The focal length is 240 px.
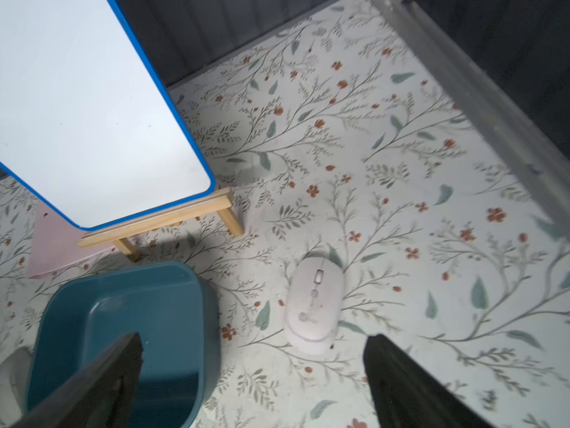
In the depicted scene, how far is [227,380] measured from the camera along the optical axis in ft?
0.941

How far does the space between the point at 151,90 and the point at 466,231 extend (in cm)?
35.4

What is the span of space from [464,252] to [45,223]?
66.6 centimetres

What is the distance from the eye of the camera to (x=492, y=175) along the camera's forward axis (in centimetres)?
31.2

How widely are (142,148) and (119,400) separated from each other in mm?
213

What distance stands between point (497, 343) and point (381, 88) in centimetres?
32.3

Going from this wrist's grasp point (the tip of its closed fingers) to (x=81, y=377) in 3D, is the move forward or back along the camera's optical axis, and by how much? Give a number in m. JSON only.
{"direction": "back", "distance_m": 0.032}

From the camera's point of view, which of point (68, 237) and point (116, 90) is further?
point (68, 237)

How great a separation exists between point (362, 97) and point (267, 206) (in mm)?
215

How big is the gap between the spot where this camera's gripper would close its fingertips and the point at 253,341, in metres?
0.226

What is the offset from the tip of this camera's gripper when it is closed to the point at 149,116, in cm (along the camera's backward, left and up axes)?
(-11.3, 11.6, 13.4)

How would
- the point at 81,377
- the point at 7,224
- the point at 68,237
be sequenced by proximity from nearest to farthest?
the point at 81,377
the point at 68,237
the point at 7,224

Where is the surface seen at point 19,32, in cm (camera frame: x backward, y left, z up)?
(-15.7, 20.4, 13.0)

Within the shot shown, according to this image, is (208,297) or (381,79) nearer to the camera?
(208,297)

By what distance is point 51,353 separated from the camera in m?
0.285

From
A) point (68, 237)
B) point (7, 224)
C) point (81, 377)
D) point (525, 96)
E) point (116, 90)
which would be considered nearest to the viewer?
point (81, 377)

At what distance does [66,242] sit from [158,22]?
1.330 feet

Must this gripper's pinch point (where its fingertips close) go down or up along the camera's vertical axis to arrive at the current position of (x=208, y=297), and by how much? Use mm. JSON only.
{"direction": "down", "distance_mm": 44}

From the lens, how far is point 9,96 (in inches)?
7.04

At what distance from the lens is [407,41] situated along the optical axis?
0.413 meters

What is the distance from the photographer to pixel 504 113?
367mm

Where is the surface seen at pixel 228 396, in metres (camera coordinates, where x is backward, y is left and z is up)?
(-0.281, 0.068, -0.201)

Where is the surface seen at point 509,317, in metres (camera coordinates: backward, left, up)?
(-0.265, -0.216, -0.094)

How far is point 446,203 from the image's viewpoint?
0.310m

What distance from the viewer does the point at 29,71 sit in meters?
0.172

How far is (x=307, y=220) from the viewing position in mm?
335

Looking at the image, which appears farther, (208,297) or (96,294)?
(96,294)
